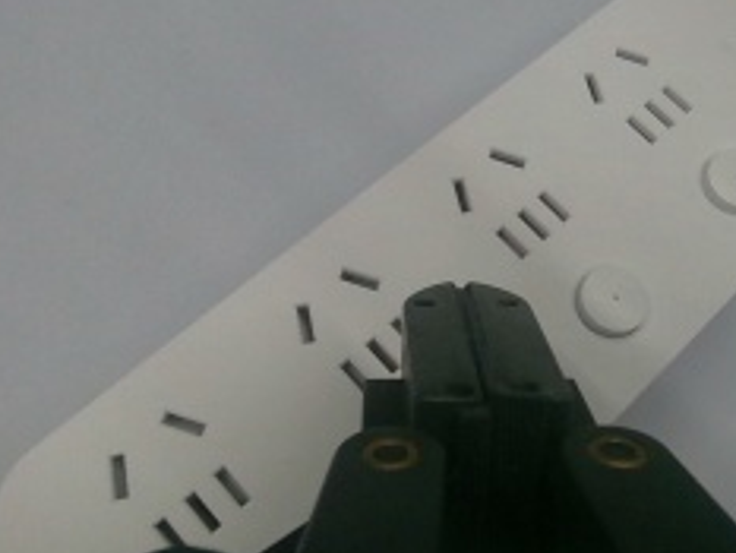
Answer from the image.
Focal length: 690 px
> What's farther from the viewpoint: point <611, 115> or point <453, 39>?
point <453, 39>
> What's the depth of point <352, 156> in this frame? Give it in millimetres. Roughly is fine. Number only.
177
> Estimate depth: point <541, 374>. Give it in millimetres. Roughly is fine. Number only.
79
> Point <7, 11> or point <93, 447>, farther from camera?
point <7, 11>
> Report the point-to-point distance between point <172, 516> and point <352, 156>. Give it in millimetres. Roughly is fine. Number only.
99
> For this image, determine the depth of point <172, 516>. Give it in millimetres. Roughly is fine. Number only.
115
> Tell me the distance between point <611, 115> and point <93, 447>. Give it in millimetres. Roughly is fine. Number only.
123
